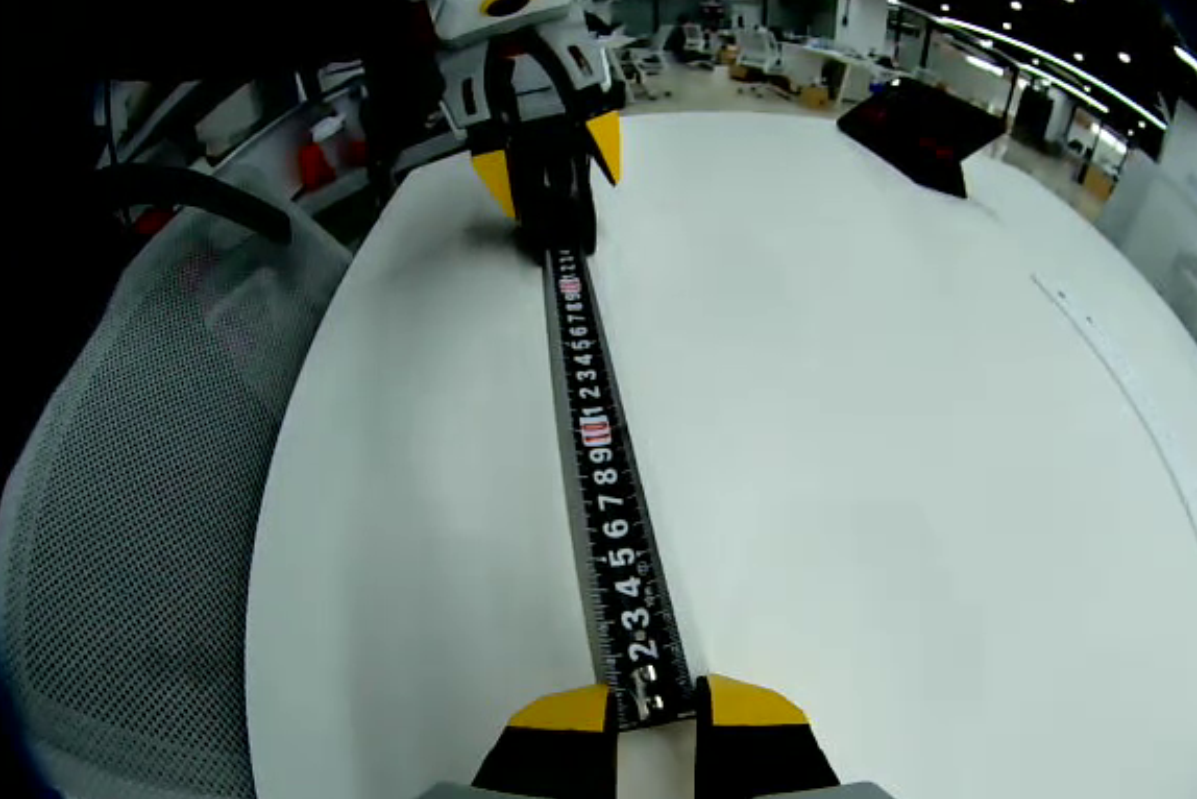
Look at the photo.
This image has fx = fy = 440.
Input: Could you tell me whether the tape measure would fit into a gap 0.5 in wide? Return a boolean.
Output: false
